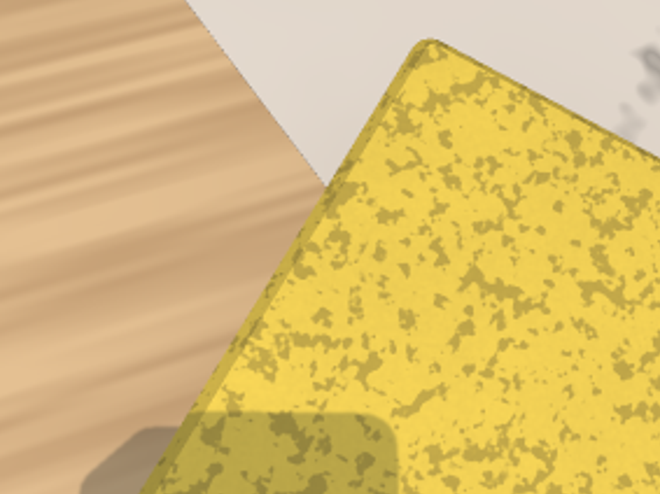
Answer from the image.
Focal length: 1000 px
- From where this photo was taken, how far away is the sponge at (437, 469)? In m, please.
- Somewhere near 0.118 m.
- how far away is the spot at (3, 68) from the camera in this shot
In m, please.
- The spot at (3, 68) sits about 0.165 m away.
- How far from the camera would you say the spot at (94, 481) is? In m, please.
- Close to 0.144 m.
- Compared to the spot at (465, 231), how much farther from the lens is the spot at (73, 106)? In m, please.
- About 0.035 m.
- What's the depth to the spot at (420, 394)? In m, please.
- 0.121 m from the camera.
- Please determine how far apart the spot at (465, 231) and the sponge at (437, 469) are. In m, please.
- It's about 0.031 m.
